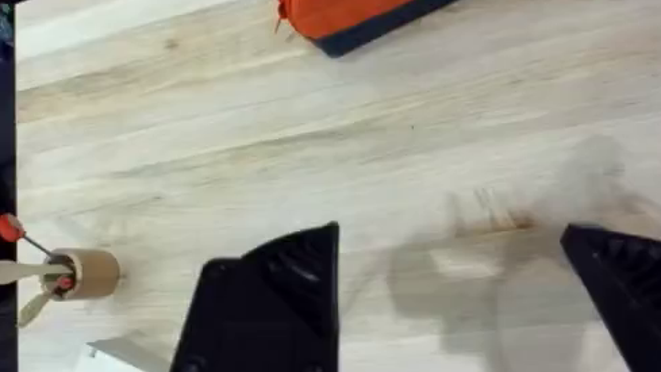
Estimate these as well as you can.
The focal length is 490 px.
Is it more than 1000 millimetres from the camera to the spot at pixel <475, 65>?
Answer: Nope.
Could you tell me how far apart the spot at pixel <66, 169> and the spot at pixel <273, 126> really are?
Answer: 28.6 centimetres.
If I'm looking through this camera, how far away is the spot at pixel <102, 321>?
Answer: 58.3 centimetres.
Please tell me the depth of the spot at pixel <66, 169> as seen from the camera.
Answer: 63.7 centimetres.
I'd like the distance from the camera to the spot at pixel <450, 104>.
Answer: 50.7 centimetres.
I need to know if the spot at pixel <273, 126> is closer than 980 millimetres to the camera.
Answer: Yep.
